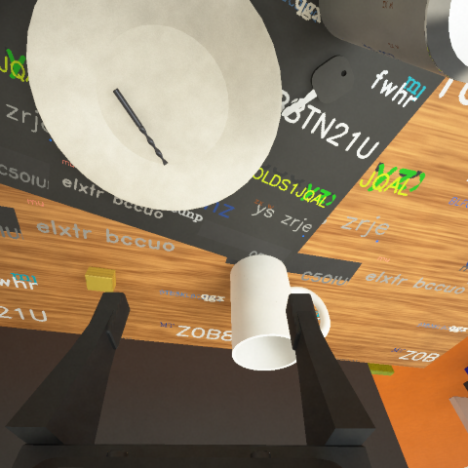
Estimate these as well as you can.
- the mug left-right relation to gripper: right
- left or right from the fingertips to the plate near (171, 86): left
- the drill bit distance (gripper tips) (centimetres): 16.5
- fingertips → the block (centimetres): 25.0
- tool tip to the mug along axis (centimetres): 8.5
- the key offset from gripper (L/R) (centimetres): right: 8.1
